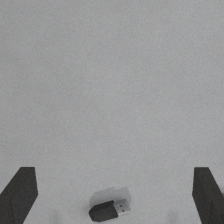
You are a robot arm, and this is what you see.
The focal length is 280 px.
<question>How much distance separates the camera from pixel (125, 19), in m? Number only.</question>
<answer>0.196</answer>
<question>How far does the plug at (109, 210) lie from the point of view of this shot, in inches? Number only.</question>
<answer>9.7</answer>
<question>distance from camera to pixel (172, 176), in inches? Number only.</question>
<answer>9.3</answer>
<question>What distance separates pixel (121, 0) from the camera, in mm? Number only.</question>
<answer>191</answer>
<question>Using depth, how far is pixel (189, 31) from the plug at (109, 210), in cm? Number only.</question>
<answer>16.4</answer>
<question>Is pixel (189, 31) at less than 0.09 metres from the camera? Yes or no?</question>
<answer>no</answer>
